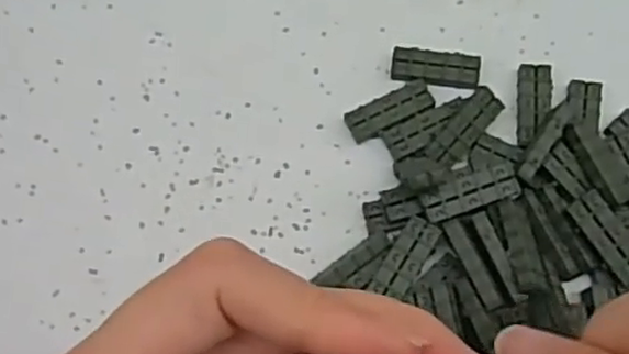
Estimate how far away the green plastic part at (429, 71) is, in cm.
28.0
